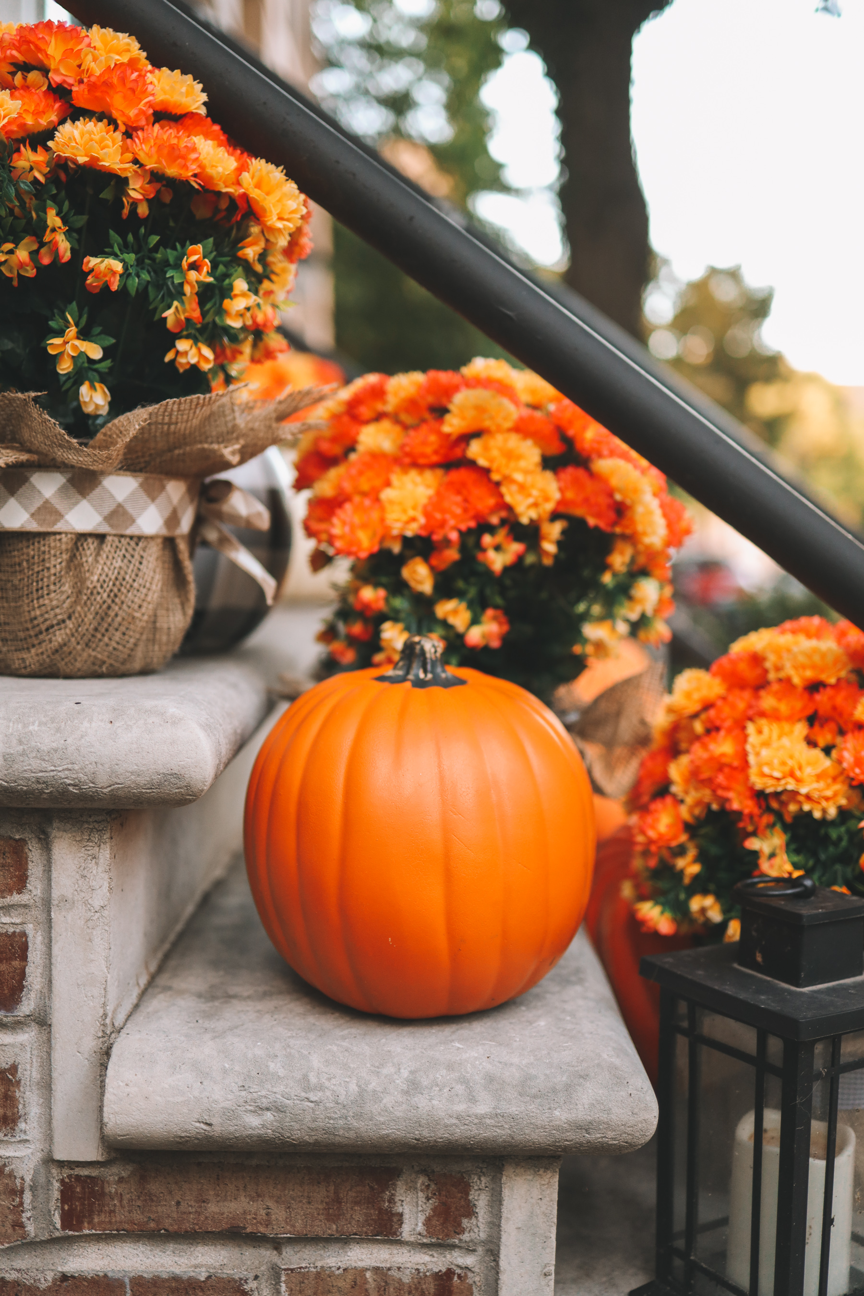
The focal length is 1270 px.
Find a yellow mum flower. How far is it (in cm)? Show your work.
Pixel: (794, 767)
Opposite edges: (748, 725), (838, 808)
Span in pixels = √((838 − 748)² + (808 − 725)²) = 122 px
Actual span ≈ 8.8 cm
Distance from the camera = focal length × actual span / span in pixels = 1270 × 8.8 / 122 = 91.6 cm
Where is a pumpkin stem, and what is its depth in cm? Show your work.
Pixel: (421, 666)
Opposite edges: (376, 676), (466, 680)
Span in pixels = √((466 − 376)² + (680 − 676)²) = 90 px
Actual span ≈ 6.4 cm
Distance from the camera = focal length × actual span / span in pixels = 1270 × 6.4 / 90 = 90.3 cm
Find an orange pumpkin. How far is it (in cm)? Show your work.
Pixel: (419, 839)
Opposite edges: (377, 670), (462, 1013)
Span in pixels = √((462 − 377)² + (1013 − 670)²) = 353 px
Actual span ≈ 23.0 cm
Distance from the camera = focal length × actual span / span in pixels = 1270 × 23.0 / 353 = 82.7 cm
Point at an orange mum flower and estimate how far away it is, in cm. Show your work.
Pixel: (272, 200)
Opposite edges: (254, 158), (288, 239)
Span in pixels = √((288 − 254)² + (239 − 158)²) = 88 px
Actual span ≈ 6.0 cm
Distance from the camera = focal length × actual span / span in pixels = 1270 × 6.0 / 88 = 86.6 cm
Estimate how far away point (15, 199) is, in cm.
83.5
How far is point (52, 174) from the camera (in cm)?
83.9
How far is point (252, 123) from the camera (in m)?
0.86
